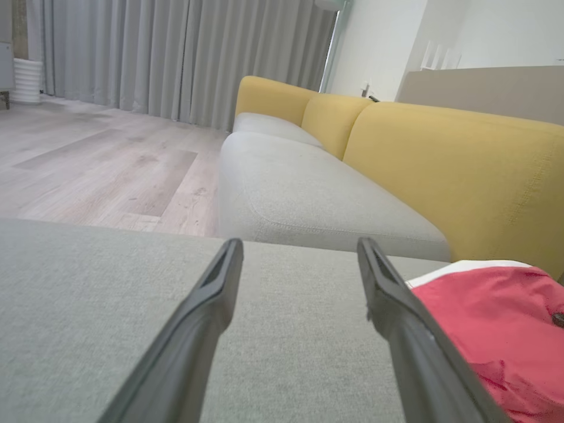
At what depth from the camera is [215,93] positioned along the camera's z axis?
11.124ft

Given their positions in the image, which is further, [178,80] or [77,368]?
[178,80]

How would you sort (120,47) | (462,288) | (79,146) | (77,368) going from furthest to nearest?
(120,47), (79,146), (462,288), (77,368)

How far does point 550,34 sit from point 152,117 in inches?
132.54

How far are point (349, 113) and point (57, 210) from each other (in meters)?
1.477

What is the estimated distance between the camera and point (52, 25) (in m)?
2.913

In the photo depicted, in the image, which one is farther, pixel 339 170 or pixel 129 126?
pixel 129 126

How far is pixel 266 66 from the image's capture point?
3367 mm

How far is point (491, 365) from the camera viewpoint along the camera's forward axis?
8.68 inches

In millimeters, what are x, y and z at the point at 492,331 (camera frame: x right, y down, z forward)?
(198, 113, 251)

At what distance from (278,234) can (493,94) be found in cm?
111.2

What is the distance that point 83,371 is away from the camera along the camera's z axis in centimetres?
18.4

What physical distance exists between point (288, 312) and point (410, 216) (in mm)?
609

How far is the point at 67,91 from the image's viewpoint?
10.300 ft

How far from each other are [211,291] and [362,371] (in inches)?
7.77

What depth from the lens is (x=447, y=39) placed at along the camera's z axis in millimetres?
1685

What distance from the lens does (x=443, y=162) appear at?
87.0 cm

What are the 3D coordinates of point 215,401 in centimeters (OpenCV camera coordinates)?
(-4.3, 12.3, 18.1)

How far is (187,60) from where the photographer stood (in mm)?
3227

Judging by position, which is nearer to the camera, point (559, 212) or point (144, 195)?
point (559, 212)

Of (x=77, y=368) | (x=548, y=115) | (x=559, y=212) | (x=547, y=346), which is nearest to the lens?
(x=77, y=368)

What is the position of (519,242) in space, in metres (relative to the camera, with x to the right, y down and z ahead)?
(0.576, 0.074, 0.651)

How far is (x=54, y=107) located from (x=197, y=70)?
1.413m
